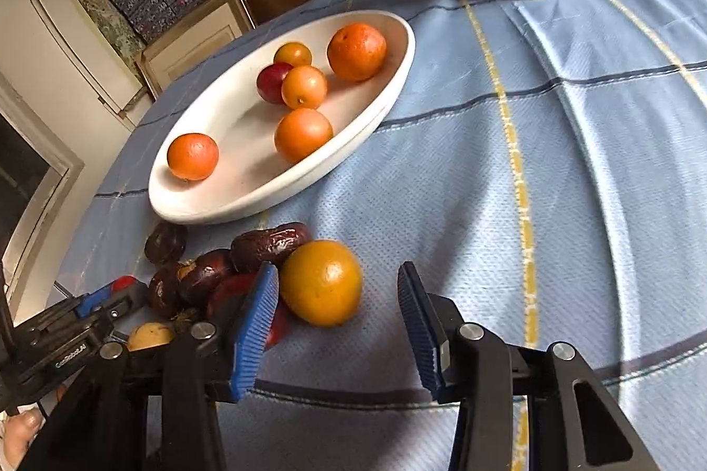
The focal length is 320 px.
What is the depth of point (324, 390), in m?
0.123
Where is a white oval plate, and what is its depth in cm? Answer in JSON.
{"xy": [232, 125], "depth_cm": 31.3}
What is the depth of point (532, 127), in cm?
15.5
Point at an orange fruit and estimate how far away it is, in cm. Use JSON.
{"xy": [321, 283], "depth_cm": 12.5}
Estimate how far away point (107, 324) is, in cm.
16.3
